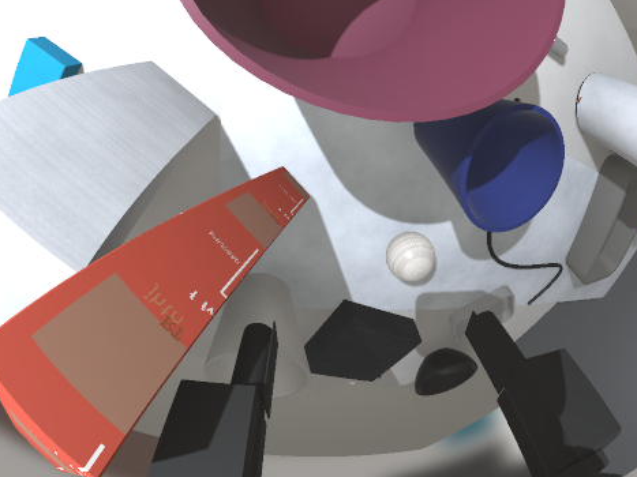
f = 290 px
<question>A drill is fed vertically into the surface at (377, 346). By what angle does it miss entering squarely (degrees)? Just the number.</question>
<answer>0</answer>
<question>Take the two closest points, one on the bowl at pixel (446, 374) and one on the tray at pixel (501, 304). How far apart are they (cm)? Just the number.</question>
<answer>1.5</answer>
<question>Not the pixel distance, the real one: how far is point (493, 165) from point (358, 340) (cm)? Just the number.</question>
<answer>19.0</answer>
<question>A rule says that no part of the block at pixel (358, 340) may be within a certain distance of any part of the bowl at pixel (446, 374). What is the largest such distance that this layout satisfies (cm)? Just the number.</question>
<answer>6.3</answer>
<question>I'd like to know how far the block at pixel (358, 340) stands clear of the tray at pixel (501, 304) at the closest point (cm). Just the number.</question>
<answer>4.9</answer>
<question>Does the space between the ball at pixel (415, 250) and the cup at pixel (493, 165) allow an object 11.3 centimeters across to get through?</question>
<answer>Nope</answer>
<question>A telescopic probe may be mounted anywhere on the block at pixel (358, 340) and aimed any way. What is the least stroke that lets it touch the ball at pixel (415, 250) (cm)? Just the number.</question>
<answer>5.9</answer>
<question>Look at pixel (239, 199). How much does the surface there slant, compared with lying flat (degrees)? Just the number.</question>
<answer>90</answer>
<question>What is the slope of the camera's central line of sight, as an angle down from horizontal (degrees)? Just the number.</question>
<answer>54</answer>
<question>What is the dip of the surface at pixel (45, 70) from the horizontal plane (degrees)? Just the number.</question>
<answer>0</answer>
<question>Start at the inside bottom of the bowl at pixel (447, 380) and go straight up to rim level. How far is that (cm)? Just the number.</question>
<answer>3.5</answer>
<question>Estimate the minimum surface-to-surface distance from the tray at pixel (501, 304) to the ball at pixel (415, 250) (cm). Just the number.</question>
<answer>11.9</answer>
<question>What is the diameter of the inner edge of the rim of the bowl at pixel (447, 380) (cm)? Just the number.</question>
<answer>8.5</answer>
